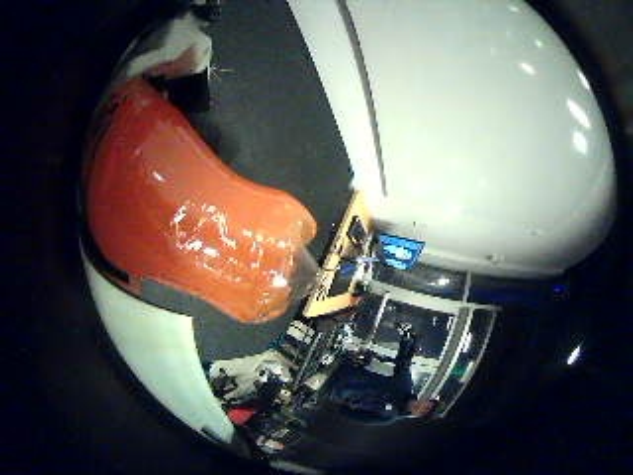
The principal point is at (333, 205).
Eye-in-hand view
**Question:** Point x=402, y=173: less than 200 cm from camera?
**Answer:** Yes.

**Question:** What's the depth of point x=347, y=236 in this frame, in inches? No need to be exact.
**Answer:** 33 in.

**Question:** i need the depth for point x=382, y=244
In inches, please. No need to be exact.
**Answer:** 51 in.

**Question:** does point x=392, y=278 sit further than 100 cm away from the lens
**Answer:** Yes.

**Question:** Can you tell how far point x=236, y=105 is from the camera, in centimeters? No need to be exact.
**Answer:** 24 cm.

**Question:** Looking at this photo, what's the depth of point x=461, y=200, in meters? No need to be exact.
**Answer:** 0.68 m.

